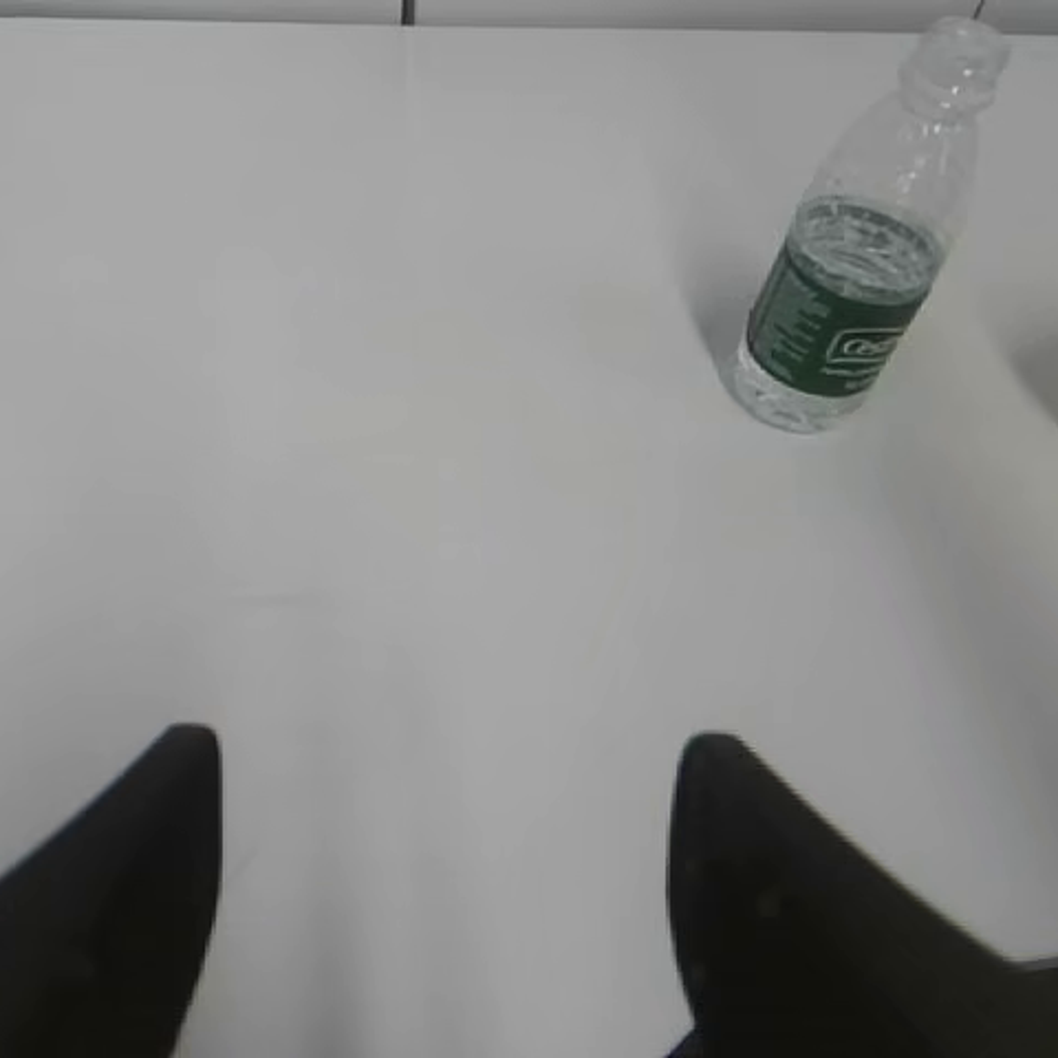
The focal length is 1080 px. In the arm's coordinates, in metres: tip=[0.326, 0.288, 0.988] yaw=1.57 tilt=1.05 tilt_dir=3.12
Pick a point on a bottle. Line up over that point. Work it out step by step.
Bottle: at (847, 254)
Going straight down, the gripper lands: below the image
Error right in the image ≈ 0.156 m
Error up in the image ≈ 0.284 m
Image right, in the arm's axes = (cos(yaw), sin(yaw)) = (cos(1.57), sin(1.57)) = (0.001, 1.000)
Image up, in the arm's axes = (-sin(yaw), cos(yaw)) = (-1.000, 0.001)
Move = error right · image right + error up · image up = 0.156 · (0.001, 1.000) + 0.284 · (-1.000, 0.001) = (-0.284, 0.156) m
New position = tip + move = (0.326, 0.288) + (-0.284, 0.156) = (0.042, 0.444) m
Distance to move = √((-0.284)² + 0.156²) = 0.324 m
Lined up already (within 0.02 m)? 0.324 ≥ 0.02, so no
